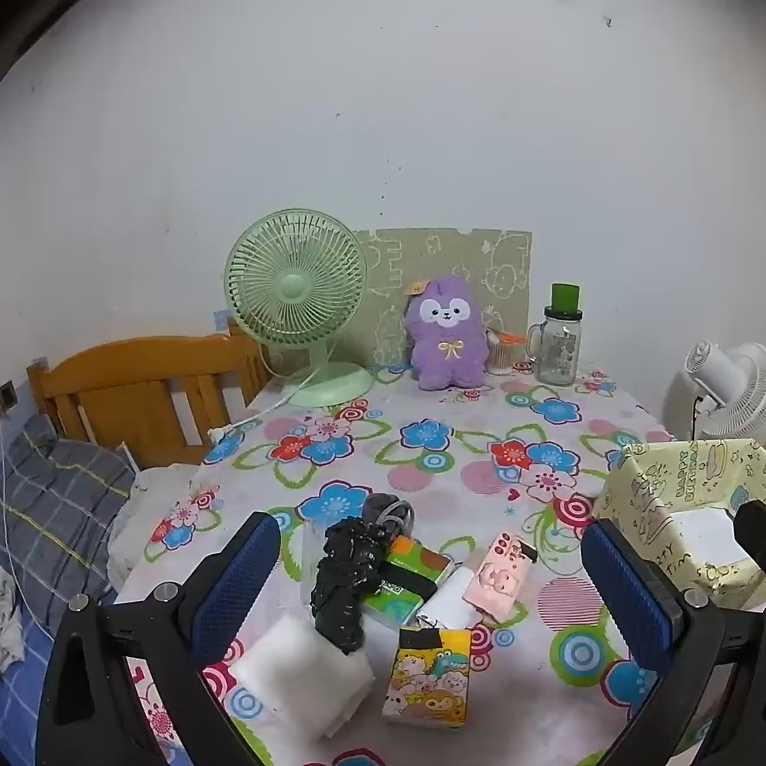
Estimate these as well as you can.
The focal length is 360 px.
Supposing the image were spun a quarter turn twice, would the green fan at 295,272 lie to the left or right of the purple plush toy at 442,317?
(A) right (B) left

A

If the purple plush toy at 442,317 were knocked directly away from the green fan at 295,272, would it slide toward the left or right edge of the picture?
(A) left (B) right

B

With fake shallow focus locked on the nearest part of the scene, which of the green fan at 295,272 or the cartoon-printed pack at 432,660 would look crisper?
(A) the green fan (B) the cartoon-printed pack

B

